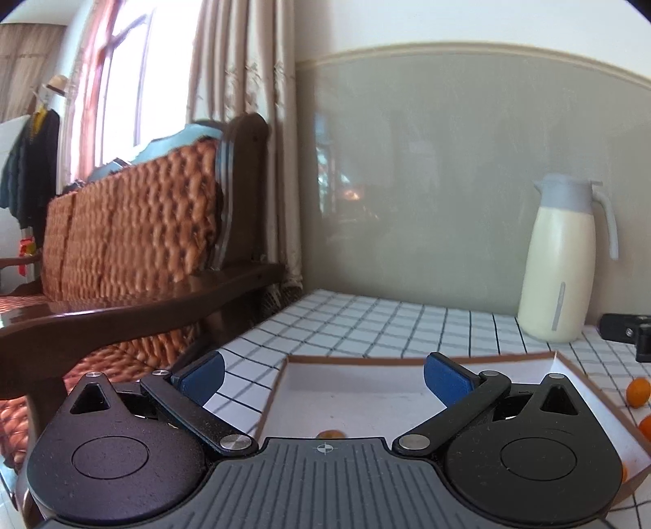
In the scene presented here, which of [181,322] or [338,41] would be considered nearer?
[181,322]

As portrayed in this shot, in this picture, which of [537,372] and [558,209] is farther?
[558,209]

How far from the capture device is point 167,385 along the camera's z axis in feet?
0.271

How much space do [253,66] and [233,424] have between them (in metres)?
0.742

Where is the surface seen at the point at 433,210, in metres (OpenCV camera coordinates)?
(0.217, -0.143, 0.578)

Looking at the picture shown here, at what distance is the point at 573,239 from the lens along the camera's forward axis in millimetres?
352

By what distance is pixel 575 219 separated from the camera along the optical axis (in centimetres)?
34.6

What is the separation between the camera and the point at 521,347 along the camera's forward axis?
398 millimetres

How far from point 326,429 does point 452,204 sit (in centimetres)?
48.6

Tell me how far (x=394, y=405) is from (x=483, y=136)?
51.9cm

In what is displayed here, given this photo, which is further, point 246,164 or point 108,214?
point 108,214

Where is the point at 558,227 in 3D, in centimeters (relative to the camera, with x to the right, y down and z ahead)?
(36.1, -8.4, 36.7)

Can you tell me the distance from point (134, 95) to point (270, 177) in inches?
43.70

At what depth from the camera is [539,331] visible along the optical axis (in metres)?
0.406

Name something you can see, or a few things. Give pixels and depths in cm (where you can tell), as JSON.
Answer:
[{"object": "wooden bench", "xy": [134, 244], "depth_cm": 67.4}, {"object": "white tray", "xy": [577, 376], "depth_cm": 24.3}, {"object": "checked tabletop", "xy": [385, 324], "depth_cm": 50.3}, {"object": "small brownish fruit", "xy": [330, 434]}, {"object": "cream jug", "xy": [560, 263], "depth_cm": 37.0}, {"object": "orange fruit", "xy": [636, 392]}]

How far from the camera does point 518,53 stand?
1.307 feet

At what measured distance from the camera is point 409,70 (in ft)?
1.698

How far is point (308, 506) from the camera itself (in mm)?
42
